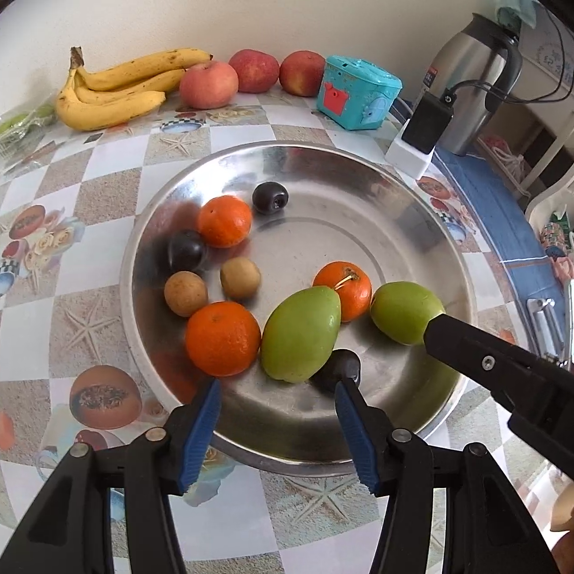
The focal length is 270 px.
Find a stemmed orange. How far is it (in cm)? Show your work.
Pixel: (348, 289)
Edges: (326, 264), (366, 313)
Apparent size = √((366 - 326)² + (313 - 264)²) = 63 px
Real size ≈ 3.7 cm
Depth = focal length × real size / apparent size = 270 × 3.7 / 63 = 15.9 cm
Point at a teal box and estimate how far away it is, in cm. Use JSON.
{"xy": [359, 100], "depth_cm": 23.1}
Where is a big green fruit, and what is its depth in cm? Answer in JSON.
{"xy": [300, 334], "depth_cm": 13.0}
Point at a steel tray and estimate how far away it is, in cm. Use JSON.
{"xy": [359, 230], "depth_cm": 20.8}
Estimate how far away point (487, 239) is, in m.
0.242
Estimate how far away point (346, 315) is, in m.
0.154
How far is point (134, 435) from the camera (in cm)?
13.1
